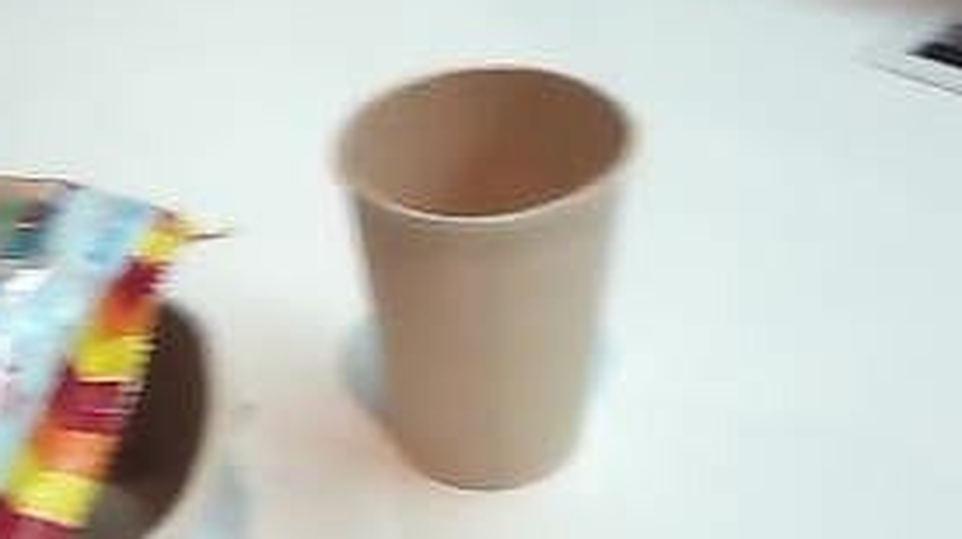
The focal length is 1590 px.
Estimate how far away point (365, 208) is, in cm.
37.7
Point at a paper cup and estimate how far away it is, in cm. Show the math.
Pixel: (481, 169)
Edges: (484, 68), (484, 484)
Size in pixels = 484 − 68 = 416 px
Actual size ≈ 10.9 cm
Depth = focal length × actual size ÷ size in pixels = 1590 × 10.9 ÷ 416 = 41.7 cm
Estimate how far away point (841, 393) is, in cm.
43.9
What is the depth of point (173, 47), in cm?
65.4
